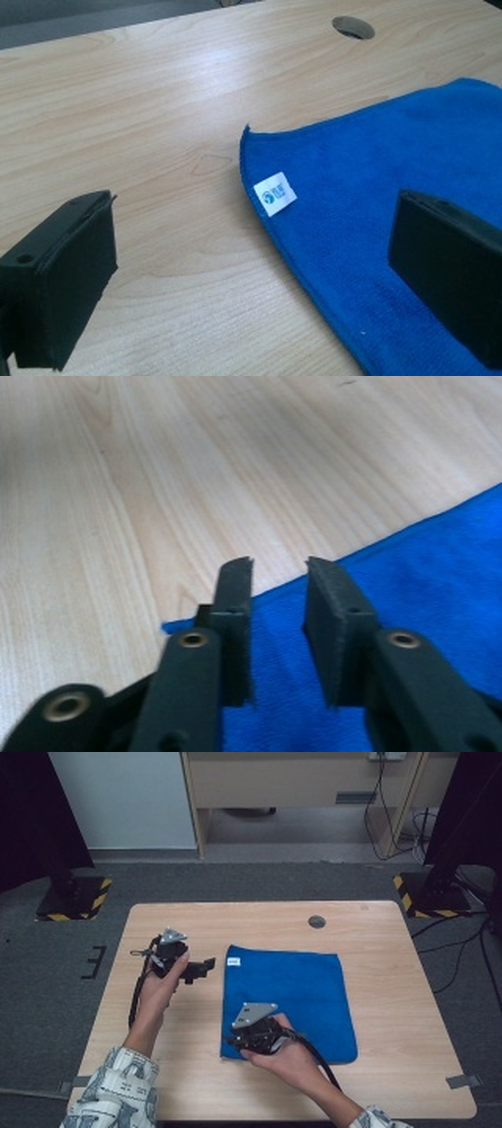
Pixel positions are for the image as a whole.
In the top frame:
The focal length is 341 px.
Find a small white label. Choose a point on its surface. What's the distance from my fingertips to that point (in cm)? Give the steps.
Where the fingertips would meet: pixel (246, 207), depth ≈ 11.2 cm
Small white label: pixel (275, 193), depth ≈ 20.9 cm
Ahead = object depth - fingertip depth = 20.9 - 11.2 = 9.7 cm
Right of the fingertips ≈ 2.7 cm
Down from the fingertips ≈ -0.3 cm
Distance = √(ahead² + right² + down²) = √(9.7² + 2.7² + (-0.3)²) = 10.1 cm
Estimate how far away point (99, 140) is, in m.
0.24
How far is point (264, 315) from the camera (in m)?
0.18
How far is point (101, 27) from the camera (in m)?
1.37
